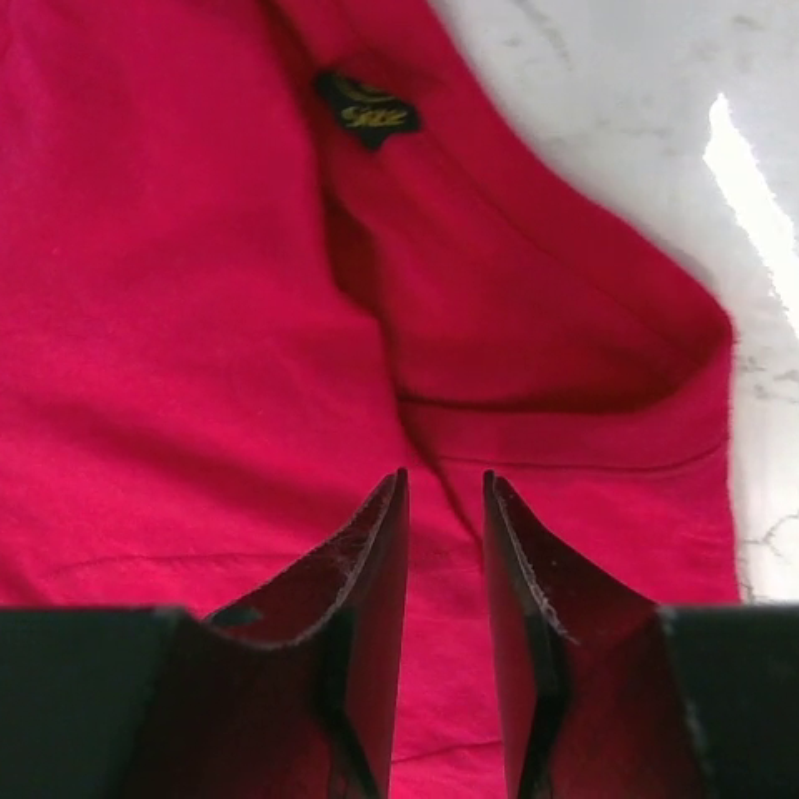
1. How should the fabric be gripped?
Gently pinch an edge or fold
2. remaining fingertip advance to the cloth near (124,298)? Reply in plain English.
1.3 inches along the approach axis.
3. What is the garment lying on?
A white marbled surface
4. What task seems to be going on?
The gripper seems to be about to pick up or fold a red garment.
